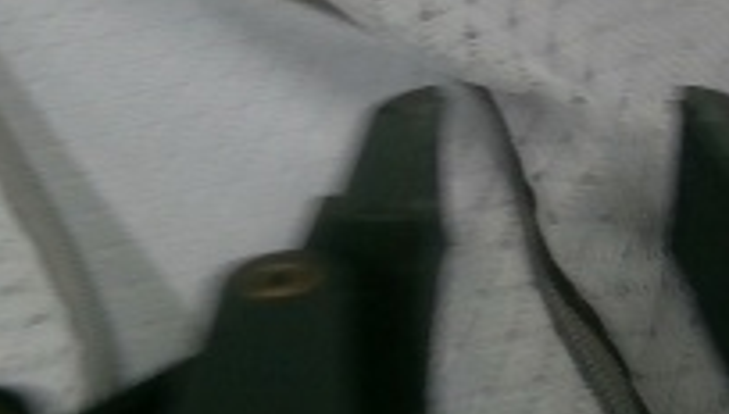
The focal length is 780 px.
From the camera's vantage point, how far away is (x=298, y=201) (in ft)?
0.33

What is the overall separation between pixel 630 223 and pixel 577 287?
0.01 metres

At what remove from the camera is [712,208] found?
0.07m

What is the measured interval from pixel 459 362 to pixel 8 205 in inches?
2.79

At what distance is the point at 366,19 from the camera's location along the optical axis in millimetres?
102

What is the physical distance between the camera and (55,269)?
0.382 ft

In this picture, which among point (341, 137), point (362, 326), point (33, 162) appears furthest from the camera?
point (33, 162)

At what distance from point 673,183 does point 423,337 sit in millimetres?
34

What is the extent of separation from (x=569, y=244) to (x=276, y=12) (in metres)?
0.06

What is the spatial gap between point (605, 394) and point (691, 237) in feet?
0.06

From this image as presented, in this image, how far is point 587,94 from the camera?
94mm

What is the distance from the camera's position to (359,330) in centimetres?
7.4

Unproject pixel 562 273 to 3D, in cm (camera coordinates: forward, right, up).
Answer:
(8.9, 2.3, -0.8)

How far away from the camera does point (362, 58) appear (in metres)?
0.11

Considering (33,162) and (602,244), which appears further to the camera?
(33,162)

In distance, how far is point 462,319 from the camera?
89 millimetres

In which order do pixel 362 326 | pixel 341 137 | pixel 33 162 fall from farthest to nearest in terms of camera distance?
1. pixel 33 162
2. pixel 341 137
3. pixel 362 326

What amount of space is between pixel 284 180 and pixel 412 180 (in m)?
0.03

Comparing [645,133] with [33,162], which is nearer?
[645,133]

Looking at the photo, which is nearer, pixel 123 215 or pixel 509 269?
pixel 509 269

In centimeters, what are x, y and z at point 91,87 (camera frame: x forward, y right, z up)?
(13.0, -4.2, 1.9)

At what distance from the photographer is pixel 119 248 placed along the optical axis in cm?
11.7

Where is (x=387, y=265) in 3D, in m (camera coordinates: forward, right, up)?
(0.072, 0.002, -0.005)
